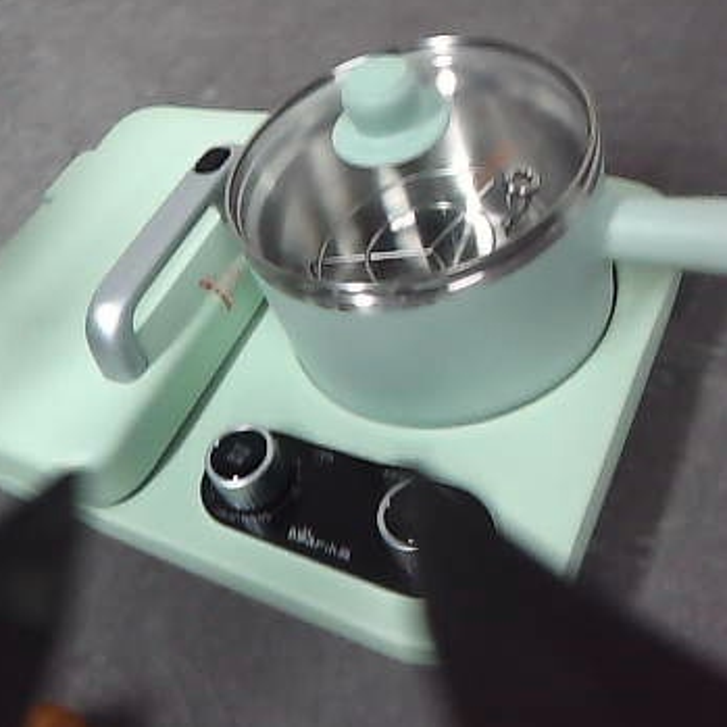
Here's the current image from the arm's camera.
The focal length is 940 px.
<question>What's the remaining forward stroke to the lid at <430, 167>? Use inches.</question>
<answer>10.5</answer>
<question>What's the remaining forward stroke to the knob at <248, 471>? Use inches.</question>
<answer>9.5</answer>
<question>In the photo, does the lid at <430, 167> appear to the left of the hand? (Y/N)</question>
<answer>N</answer>
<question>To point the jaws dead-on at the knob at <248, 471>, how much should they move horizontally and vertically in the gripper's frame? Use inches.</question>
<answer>0.2 to the right, then 6.1 down</answer>
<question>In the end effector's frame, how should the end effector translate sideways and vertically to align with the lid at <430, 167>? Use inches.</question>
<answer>3.1 to the right, then 1.1 down</answer>
